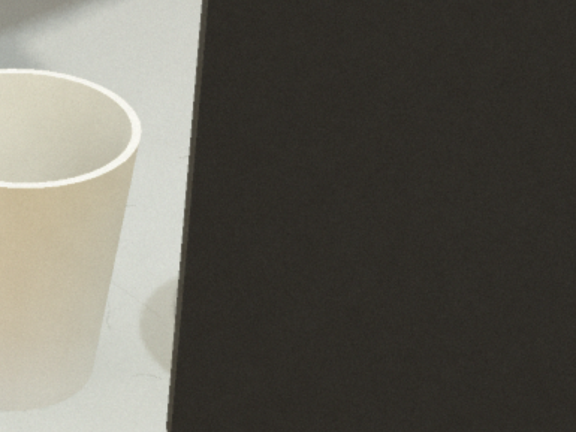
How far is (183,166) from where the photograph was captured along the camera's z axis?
0.747 metres

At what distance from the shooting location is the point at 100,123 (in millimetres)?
589

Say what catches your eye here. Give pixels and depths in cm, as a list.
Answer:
- cup (18, 238): 53.8 cm

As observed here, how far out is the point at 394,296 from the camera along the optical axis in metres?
0.362

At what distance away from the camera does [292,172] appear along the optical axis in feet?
1.113

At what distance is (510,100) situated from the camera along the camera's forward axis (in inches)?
13.31

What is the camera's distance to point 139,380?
24.13 inches

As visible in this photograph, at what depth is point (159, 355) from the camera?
0.627m

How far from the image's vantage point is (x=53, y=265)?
55.0cm
